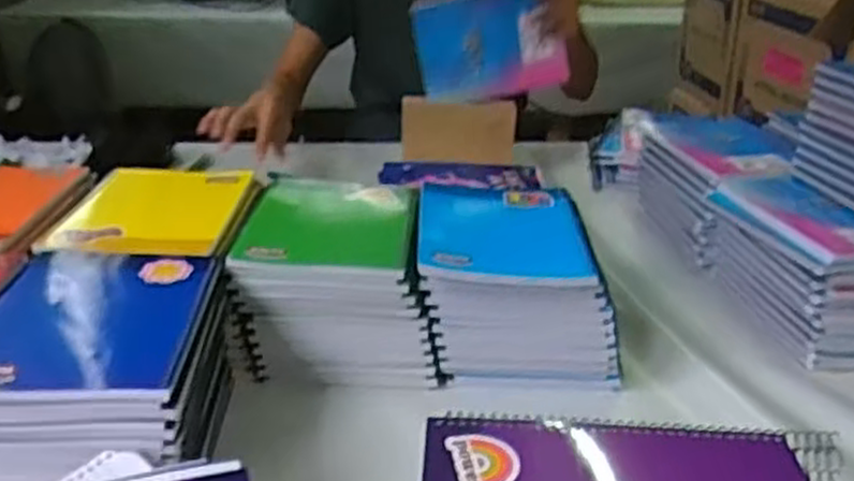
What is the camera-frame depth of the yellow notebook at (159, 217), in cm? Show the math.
Opposite edges: (32, 249), (259, 183)
True size across the view ≈ 21.9 cm
Size in pixels = √((259 - 32)² + (249 - 183)²) = 236 px
Focal length ≈ 830 px
Distance = focal length · true size / size in pixels = 830 · 21.9 / 236 = 77.0 cm
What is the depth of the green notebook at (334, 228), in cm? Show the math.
Opposite edges: (245, 222), (411, 234)
True size across the view ≈ 15.2 cm
Size in pixels = √((411 - 245)² + (234 - 222)²) = 166 px
Distance = focal length · true size / size in pixels = 830 · 15.2 / 166 = 76.0 cm
